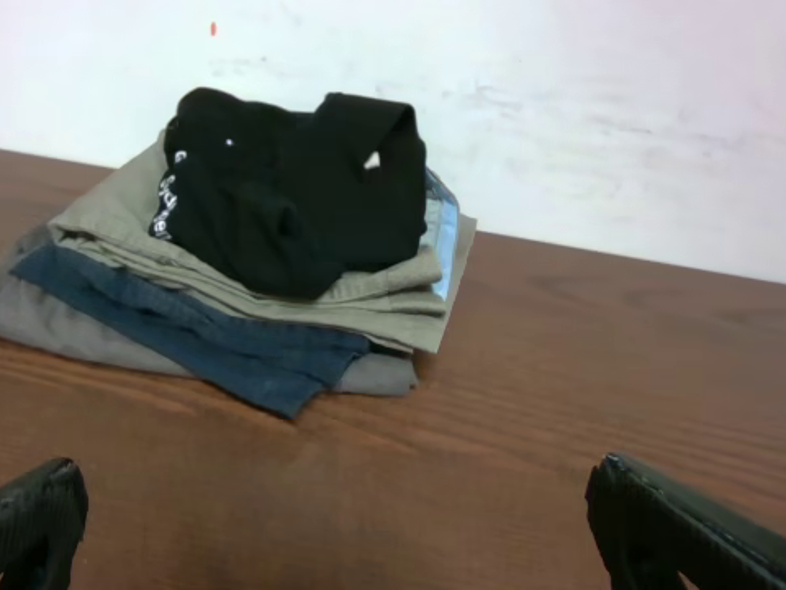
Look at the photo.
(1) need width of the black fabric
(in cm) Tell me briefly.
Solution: I'd say 19.3 centimetres.
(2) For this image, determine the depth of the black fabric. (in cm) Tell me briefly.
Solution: 33.7 centimetres.
